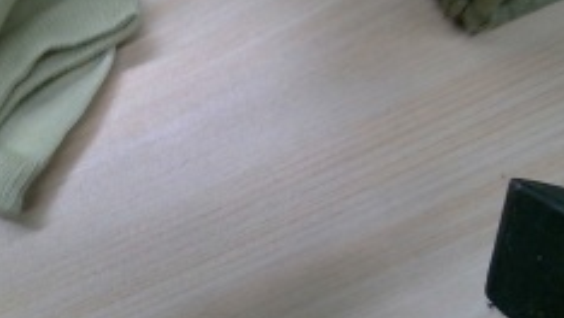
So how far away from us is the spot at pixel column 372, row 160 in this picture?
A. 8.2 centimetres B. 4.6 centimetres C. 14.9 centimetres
C
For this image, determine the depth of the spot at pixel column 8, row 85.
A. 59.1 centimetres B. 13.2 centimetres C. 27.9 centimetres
B
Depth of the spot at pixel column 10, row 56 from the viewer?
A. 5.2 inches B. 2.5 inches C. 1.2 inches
A
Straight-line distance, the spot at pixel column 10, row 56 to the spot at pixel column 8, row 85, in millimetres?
8 millimetres
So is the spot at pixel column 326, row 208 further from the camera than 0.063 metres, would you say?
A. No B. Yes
B
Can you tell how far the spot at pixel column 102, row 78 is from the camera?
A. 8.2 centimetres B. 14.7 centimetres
B
